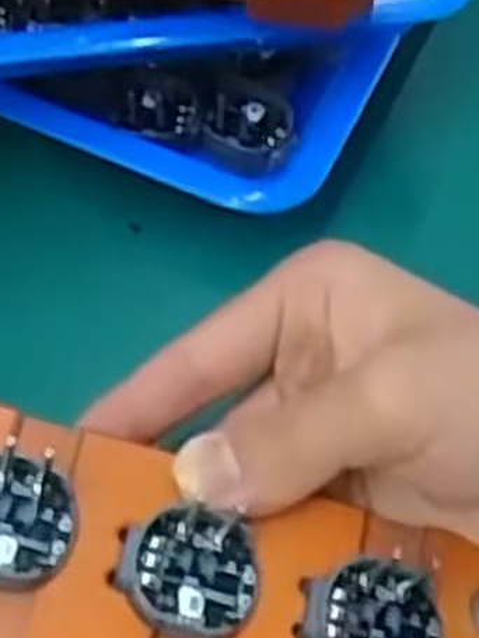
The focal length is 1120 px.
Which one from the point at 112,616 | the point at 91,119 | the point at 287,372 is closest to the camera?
the point at 112,616

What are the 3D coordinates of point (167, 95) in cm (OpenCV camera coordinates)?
(-2.2, -6.9, 34.2)

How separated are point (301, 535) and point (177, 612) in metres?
0.034

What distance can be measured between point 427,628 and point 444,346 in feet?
0.194

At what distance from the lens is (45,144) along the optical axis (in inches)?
12.63

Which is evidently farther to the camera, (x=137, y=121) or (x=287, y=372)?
(x=137, y=121)

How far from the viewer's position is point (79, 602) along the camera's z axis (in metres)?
0.237

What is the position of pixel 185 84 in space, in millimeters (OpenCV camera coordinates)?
(-17, -73, 343)

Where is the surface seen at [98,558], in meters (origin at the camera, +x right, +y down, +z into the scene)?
(-0.030, 0.050, 0.241)

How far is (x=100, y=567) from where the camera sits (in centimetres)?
24.0

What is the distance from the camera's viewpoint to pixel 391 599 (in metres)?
0.247

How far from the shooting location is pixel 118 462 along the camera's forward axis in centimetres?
25.1

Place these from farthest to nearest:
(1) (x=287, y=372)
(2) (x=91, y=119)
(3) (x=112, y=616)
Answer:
(2) (x=91, y=119) > (1) (x=287, y=372) > (3) (x=112, y=616)

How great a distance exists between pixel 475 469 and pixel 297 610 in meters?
0.048

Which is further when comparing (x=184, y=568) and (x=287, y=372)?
(x=287, y=372)

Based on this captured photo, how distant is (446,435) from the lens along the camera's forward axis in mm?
235

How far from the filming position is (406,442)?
0.237 metres

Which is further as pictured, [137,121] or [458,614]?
[137,121]

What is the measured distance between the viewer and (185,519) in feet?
0.803

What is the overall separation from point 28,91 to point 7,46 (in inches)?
1.24

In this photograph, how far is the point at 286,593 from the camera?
0.246 m

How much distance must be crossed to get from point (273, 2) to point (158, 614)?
153 millimetres
